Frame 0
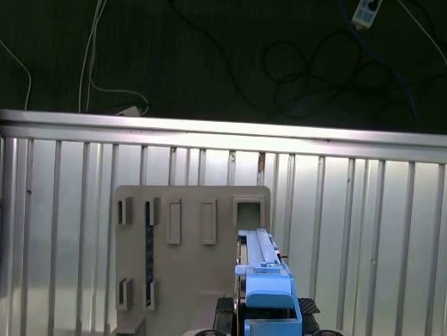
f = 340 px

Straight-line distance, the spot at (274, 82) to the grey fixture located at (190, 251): 1.0 m.
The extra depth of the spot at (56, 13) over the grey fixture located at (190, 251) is 0.9 m.
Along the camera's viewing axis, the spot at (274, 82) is 1.3 m out.
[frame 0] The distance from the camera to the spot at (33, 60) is 1.4 m.
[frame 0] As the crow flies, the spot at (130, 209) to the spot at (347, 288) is 0.3 m.
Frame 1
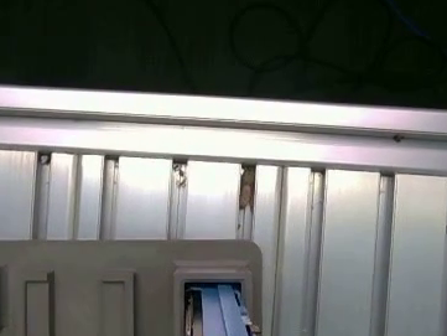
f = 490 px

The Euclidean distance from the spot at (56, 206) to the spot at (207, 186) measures 0.1 m.
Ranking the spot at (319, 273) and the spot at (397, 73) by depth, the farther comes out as the spot at (397, 73).
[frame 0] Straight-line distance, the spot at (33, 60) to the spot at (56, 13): 0.2 m.
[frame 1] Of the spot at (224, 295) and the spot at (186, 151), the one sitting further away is the spot at (186, 151).
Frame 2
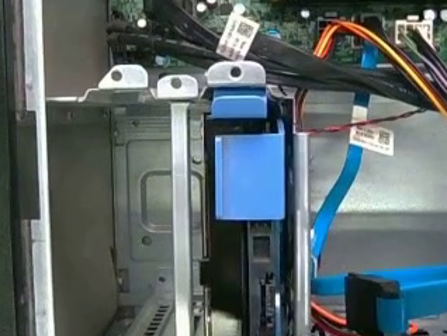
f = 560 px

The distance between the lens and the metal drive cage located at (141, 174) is 0.3 m.
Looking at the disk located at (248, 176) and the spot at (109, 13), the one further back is the spot at (109, 13).
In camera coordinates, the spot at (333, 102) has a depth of 0.3 m.
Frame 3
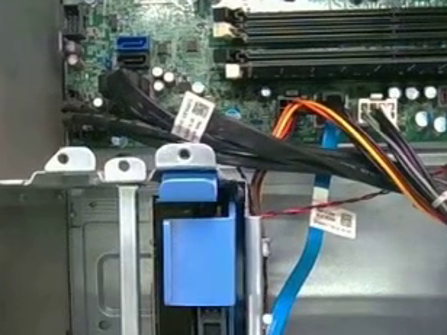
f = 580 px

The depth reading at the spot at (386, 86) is 0.3 m.
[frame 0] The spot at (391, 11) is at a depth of 1.3 m.
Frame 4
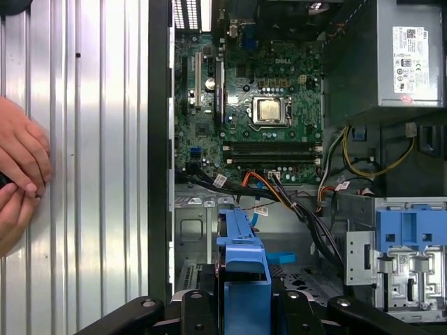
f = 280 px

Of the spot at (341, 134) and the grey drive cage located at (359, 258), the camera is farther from the spot at (341, 134).
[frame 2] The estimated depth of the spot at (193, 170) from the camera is 0.2 m.
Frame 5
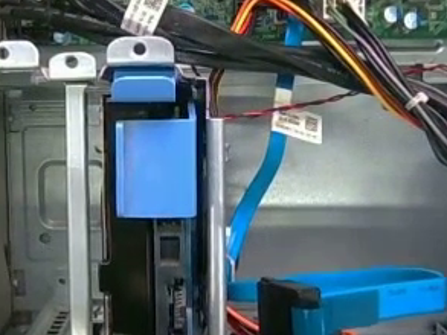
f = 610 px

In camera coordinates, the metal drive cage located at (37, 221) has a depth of 0.3 m.
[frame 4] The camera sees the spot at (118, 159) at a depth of 0.5 m.
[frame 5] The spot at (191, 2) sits 0.3 m from the camera.
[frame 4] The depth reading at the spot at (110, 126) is 0.5 m.
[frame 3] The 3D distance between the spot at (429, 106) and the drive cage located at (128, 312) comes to 0.2 m.
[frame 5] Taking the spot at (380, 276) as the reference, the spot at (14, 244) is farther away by 0.1 m.
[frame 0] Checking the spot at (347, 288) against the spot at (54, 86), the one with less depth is the spot at (347, 288).
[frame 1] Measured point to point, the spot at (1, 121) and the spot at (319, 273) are 0.2 m apart.
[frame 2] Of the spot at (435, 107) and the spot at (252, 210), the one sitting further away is the spot at (435, 107).
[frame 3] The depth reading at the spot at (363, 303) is 0.3 m.
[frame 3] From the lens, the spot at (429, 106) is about 0.3 m away.
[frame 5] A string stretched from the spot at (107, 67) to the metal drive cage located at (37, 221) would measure 0.2 m.
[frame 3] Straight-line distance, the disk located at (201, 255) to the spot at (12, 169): 0.1 m.
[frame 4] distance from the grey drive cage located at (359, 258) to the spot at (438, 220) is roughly 0.1 m
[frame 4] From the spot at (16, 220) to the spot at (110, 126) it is 0.2 m.
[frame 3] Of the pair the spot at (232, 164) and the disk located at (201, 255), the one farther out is the spot at (232, 164).
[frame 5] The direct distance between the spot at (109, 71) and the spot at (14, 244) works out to 0.2 m.
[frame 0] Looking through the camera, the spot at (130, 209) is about 0.5 m away.
